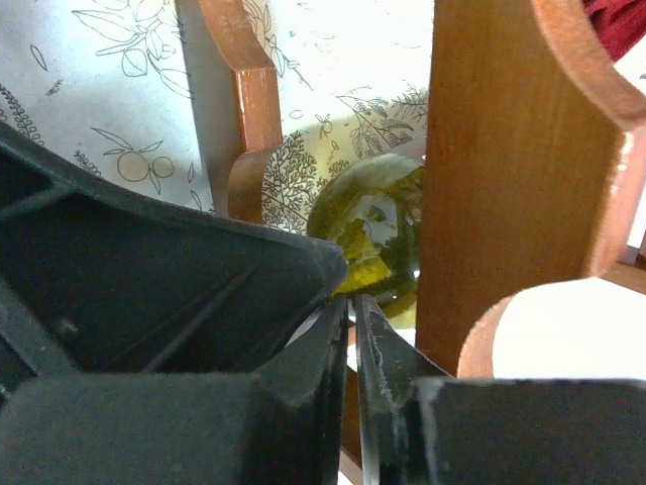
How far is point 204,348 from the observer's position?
11.0cm

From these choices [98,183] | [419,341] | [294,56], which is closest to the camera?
[98,183]

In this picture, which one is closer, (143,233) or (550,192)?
(550,192)

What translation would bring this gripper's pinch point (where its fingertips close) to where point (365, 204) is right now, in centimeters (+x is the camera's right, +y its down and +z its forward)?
(0.6, -3.4, 1.5)

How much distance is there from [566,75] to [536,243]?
2.9cm

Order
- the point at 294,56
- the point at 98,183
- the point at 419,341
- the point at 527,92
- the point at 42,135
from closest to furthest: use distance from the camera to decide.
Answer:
the point at 527,92 → the point at 98,183 → the point at 419,341 → the point at 42,135 → the point at 294,56

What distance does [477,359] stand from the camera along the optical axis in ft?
0.346

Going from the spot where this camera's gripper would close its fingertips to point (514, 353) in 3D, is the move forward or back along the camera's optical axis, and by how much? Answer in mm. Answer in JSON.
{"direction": "forward", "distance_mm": 285}

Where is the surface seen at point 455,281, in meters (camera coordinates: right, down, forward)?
(0.030, 0.009, 0.096)

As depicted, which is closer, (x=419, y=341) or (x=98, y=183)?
(x=98, y=183)

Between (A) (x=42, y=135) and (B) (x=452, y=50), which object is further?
(A) (x=42, y=135)

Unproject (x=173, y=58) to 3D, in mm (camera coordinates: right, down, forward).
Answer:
(-54, -67, 163)

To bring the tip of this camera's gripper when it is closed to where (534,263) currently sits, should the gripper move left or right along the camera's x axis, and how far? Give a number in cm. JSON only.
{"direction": "right", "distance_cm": 2.9}

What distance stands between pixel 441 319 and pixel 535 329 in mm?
384

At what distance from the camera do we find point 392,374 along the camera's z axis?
78mm

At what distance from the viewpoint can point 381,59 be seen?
224 millimetres

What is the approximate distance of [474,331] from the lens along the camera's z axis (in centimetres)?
9.7

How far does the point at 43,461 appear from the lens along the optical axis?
1.24 inches

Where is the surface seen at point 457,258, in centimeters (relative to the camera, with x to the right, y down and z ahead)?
(2.9, 0.3, 9.3)

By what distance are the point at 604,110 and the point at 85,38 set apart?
5.96 inches

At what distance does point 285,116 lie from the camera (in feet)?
0.657

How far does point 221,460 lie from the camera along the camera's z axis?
0.100 feet

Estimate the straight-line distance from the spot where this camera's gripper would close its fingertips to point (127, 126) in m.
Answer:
0.102

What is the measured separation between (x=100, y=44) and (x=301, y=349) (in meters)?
0.124

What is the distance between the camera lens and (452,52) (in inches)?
3.08

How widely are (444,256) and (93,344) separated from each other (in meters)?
0.076

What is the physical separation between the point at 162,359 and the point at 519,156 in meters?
0.084
